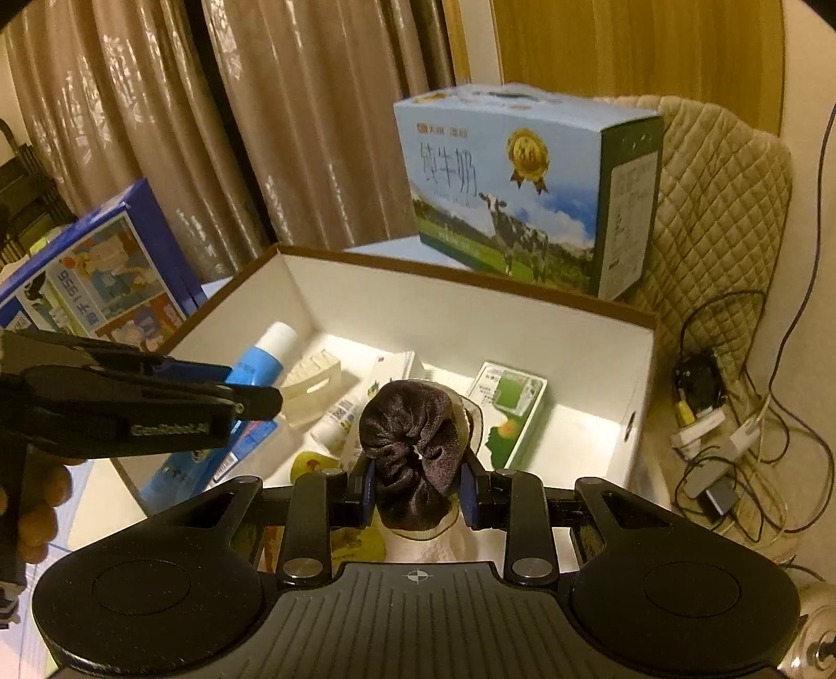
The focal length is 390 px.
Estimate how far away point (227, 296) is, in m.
0.33
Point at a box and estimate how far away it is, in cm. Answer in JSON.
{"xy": [532, 185], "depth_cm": 30.9}
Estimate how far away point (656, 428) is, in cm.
59.9
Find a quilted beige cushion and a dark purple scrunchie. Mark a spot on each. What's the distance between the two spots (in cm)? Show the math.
Quilted beige cushion: pixel (727, 175), depth: about 39.4 cm
Dark purple scrunchie: pixel (410, 437), depth: about 12.4 cm
Gap in the image plane: about 55.1 cm
Depth gap = 39.4 - 12.4 = 27.0 cm
Straight-line distance = sqrt(gap in the image plane^2 + depth gap^2) = sqrt(55.1^2 + 27.0^2) = 61.4 cm
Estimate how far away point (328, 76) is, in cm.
103.4
